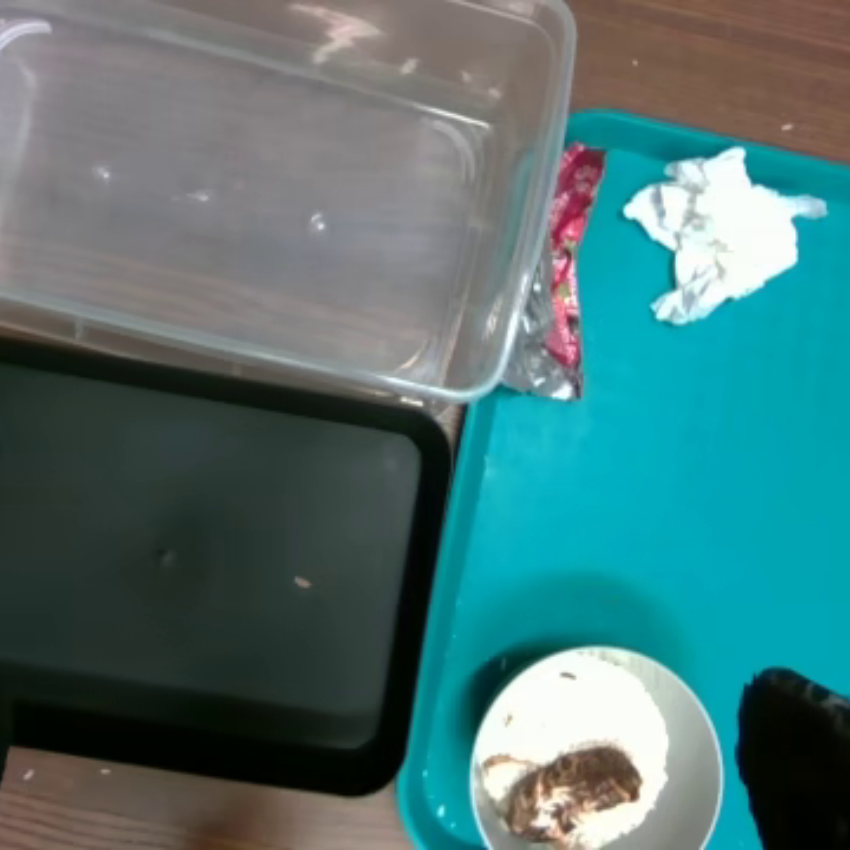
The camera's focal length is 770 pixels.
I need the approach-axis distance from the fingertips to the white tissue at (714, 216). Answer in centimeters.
34.0 centimeters
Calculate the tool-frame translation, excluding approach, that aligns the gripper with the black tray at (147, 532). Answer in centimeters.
Left: 11.9 centimeters; down: 15.1 centimeters
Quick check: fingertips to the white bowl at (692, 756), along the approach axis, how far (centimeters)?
19.8 centimeters
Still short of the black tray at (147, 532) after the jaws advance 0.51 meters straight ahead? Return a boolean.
False
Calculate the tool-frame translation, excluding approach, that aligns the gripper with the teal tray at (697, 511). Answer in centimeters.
Right: 17.5 centimeters; down: 15.3 centimeters
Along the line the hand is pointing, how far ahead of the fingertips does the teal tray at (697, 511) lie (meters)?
0.285 meters
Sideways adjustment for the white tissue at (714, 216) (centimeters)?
Right: 17.7 centimeters
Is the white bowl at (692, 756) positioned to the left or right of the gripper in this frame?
Right
